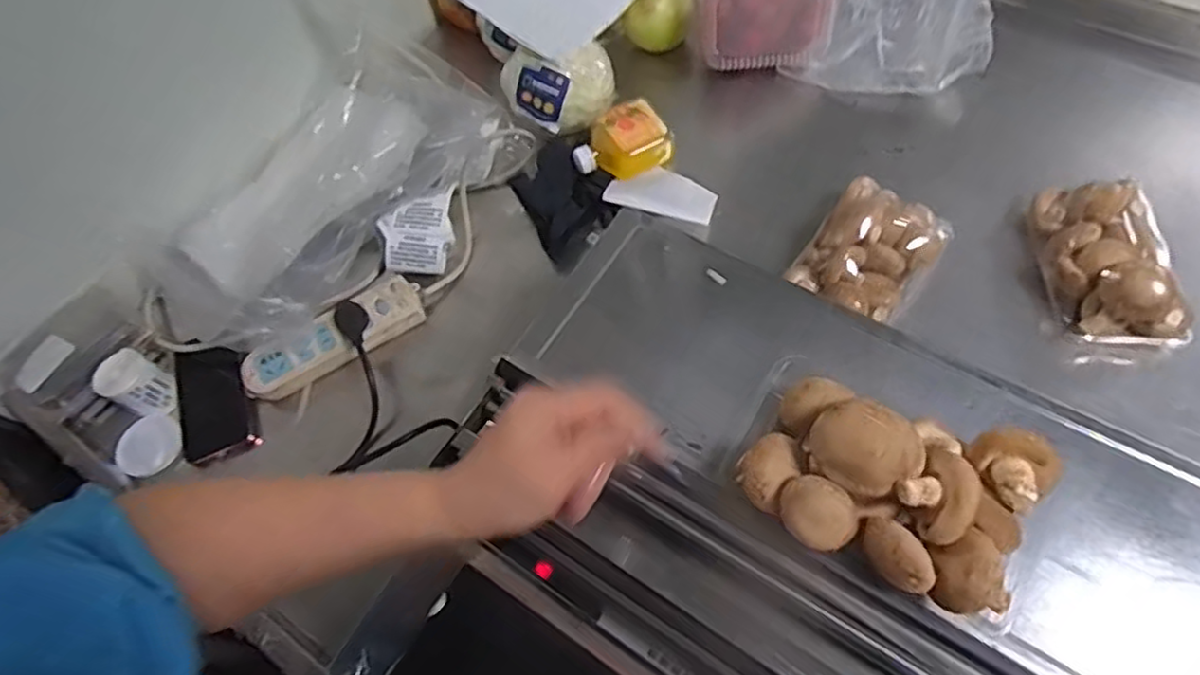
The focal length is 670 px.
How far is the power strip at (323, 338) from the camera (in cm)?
70.4
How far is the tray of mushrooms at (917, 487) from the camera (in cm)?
40.5
